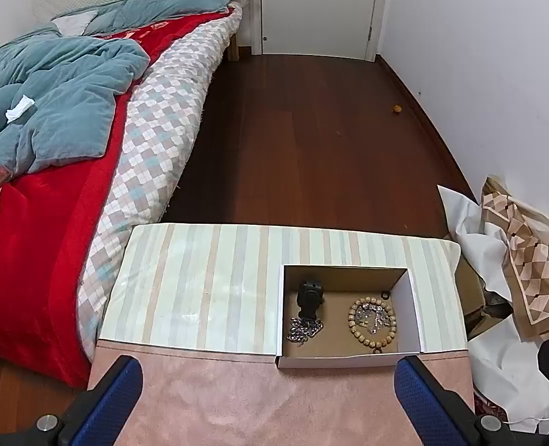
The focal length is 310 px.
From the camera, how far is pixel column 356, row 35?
191.8 cm.
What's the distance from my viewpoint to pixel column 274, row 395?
34.5 cm.
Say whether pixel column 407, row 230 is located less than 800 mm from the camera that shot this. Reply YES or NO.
NO.
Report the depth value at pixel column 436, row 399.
7.4 cm.
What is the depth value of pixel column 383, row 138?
143.1 cm.
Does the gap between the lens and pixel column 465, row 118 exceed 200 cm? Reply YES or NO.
NO.
